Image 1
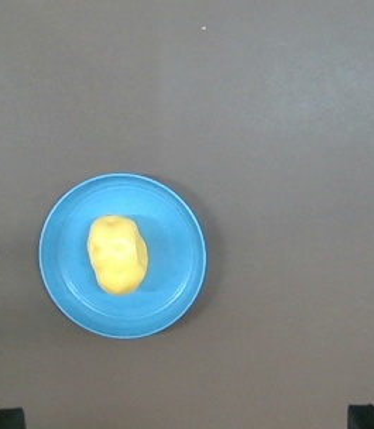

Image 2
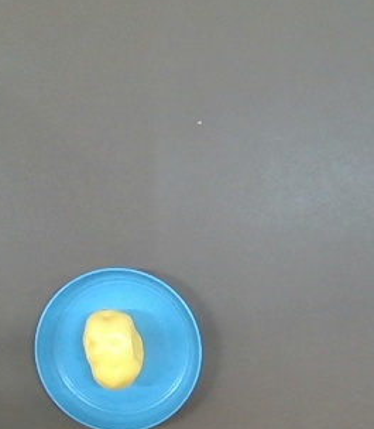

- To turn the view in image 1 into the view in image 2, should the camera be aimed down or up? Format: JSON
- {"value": "up"}
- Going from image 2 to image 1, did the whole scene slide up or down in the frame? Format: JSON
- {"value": "up"}
